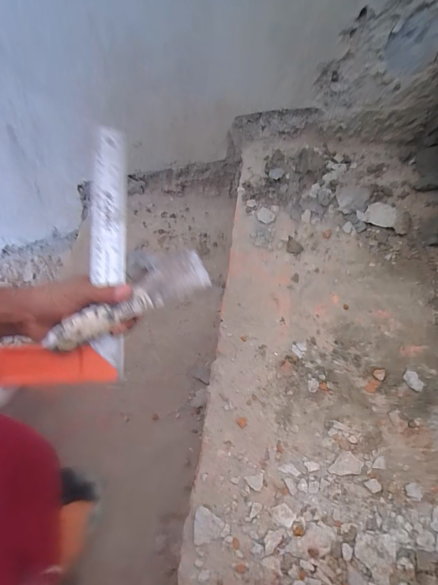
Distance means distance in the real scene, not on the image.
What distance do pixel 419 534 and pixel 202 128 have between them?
0.744 metres

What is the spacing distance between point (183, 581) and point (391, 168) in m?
0.715

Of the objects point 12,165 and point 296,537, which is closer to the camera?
point 296,537

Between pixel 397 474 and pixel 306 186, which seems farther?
pixel 306 186

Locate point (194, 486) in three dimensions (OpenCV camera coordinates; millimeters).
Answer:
(-27, 232, 385)

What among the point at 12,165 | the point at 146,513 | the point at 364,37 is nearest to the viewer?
the point at 146,513

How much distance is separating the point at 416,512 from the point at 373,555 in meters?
0.071

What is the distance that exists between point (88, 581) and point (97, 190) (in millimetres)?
524

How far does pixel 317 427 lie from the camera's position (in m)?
0.403

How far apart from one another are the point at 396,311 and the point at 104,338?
40.9 centimetres

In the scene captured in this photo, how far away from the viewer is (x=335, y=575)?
0.315 metres

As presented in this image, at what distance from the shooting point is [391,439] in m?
0.386

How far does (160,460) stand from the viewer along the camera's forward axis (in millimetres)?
533

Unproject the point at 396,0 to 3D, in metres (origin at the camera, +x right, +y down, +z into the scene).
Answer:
(0.256, -0.413, 0.489)

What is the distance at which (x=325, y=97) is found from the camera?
0.602 metres

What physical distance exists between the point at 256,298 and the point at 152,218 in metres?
0.421

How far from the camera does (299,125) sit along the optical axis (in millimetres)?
664

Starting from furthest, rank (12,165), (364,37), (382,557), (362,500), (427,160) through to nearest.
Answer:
(12,165)
(427,160)
(364,37)
(362,500)
(382,557)

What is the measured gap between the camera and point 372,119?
0.627 metres

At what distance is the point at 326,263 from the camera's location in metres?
0.536

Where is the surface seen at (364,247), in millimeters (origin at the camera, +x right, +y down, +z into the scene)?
(246, -73, 549)

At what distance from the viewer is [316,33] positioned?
583 mm

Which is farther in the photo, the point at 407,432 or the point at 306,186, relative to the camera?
the point at 306,186
